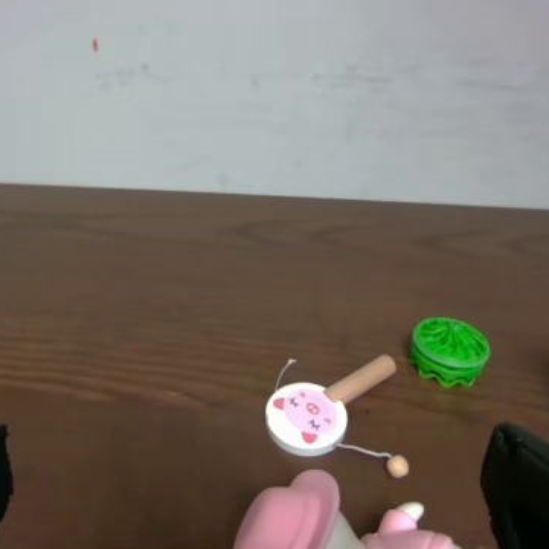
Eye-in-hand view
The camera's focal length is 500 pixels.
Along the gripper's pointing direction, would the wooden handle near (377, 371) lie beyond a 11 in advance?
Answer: No.
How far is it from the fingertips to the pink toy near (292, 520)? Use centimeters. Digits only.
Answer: 12.6
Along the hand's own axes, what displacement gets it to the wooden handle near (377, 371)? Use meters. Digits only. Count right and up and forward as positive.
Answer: [+0.092, -0.134, +0.202]
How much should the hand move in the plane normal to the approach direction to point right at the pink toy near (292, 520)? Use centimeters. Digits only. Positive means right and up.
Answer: [+2.1, -10.6]
